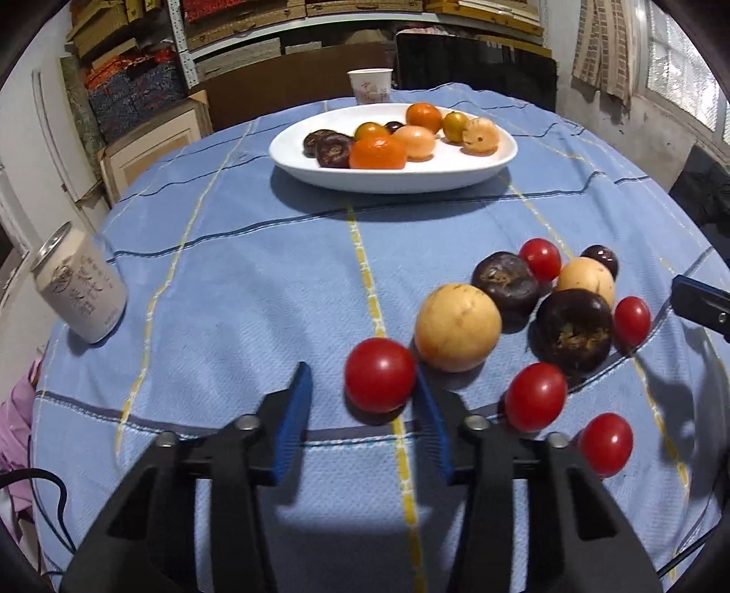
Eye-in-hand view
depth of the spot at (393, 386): 10.4 cm
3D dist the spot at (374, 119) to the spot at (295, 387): 36.3 cm
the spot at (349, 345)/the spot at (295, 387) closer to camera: the spot at (295, 387)
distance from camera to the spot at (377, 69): 36.6 cm
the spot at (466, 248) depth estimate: 17.7 cm
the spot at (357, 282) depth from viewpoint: 16.6 cm
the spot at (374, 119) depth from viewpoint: 32.6 cm
